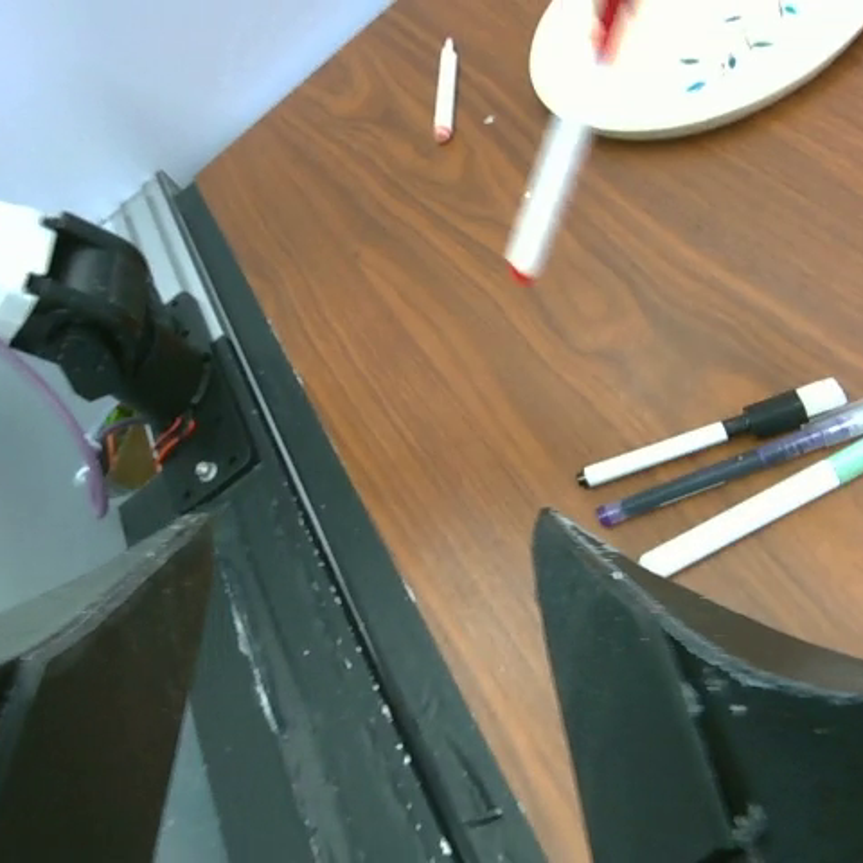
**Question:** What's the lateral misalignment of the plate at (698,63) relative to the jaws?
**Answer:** About 0.196m to the right.

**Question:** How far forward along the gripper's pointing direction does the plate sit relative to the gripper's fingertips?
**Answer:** About 0.365m.

